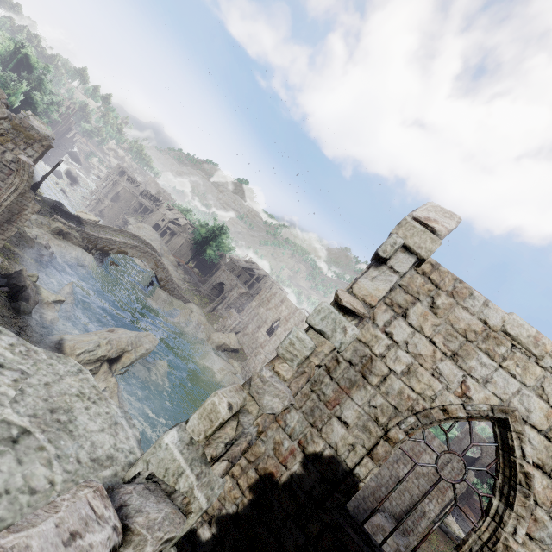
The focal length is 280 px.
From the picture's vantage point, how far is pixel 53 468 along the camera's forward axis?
1.69 metres

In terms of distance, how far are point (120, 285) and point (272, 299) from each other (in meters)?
19.9

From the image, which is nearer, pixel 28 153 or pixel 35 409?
pixel 35 409

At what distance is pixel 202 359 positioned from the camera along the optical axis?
30.6 metres

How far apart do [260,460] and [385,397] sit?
2.45 metres

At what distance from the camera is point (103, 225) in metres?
33.8

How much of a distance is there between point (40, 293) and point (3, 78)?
33.2 metres

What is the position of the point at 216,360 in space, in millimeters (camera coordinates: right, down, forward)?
(-6656, 9571, 31094)

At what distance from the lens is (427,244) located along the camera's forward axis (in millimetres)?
3607

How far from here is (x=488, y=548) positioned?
4.00 meters

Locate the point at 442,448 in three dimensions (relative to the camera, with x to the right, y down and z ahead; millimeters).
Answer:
(13785, 14212, 22797)

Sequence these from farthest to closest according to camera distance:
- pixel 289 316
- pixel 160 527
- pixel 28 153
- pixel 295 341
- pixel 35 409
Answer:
pixel 289 316 → pixel 28 153 → pixel 295 341 → pixel 35 409 → pixel 160 527

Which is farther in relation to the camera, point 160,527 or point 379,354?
point 379,354

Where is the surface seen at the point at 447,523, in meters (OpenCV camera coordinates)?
(19.38, 28.08, 31.25)

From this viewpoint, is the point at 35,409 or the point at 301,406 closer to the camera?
the point at 35,409

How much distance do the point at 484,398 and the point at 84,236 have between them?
35.7m

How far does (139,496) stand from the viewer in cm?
167

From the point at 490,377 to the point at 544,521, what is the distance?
1.97 meters

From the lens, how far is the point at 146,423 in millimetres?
17344

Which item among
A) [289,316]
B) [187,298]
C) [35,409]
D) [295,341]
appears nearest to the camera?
[35,409]

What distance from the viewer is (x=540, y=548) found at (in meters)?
3.89

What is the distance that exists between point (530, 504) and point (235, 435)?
15.6ft

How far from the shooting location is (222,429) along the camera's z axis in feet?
7.54
